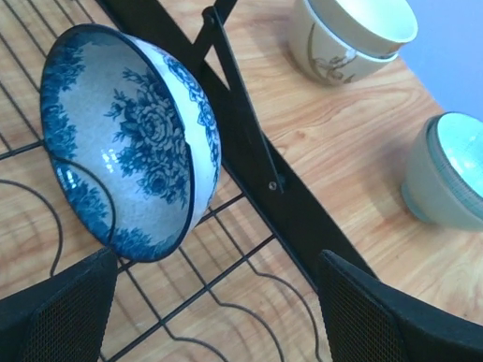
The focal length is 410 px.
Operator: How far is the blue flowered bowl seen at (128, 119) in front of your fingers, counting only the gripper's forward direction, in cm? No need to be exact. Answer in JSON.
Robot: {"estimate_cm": 12}
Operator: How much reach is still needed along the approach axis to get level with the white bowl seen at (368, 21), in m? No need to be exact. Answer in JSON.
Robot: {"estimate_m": 0.30}
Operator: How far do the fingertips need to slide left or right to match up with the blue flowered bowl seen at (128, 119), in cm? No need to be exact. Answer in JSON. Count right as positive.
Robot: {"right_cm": -5}
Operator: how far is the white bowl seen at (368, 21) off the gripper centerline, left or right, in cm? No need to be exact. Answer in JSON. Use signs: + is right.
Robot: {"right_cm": 14}
